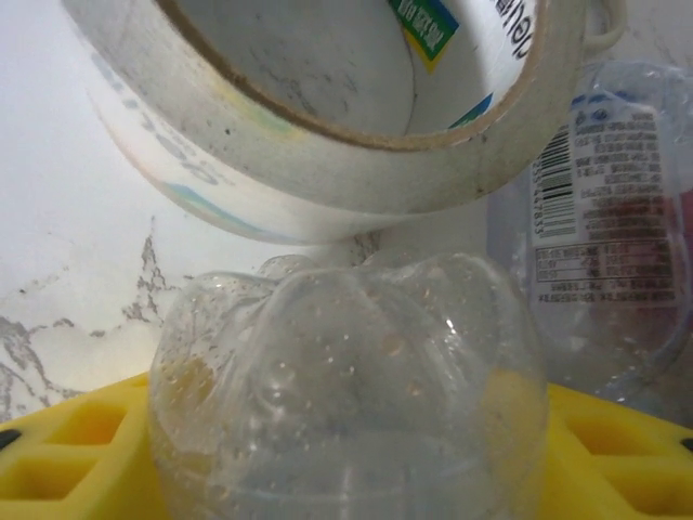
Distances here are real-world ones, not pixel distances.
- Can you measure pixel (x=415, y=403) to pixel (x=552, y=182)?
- 65 mm
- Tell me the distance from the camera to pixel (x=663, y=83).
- 97 mm
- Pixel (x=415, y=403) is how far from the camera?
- 62 mm
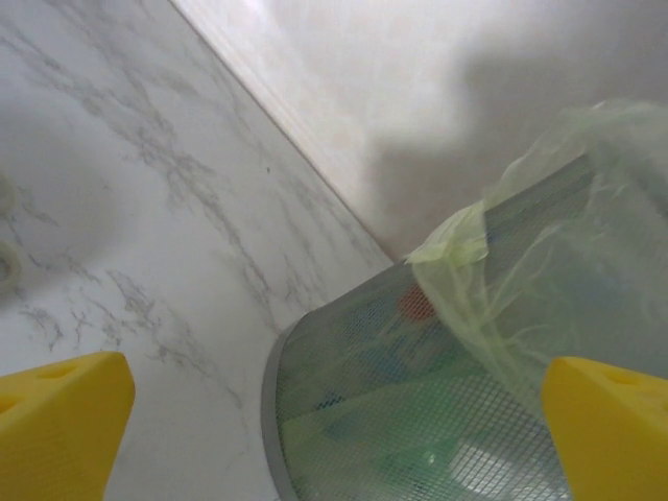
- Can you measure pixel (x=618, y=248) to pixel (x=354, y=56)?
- 396 mm
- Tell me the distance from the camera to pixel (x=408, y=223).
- 604 mm
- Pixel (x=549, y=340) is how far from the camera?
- 177 mm
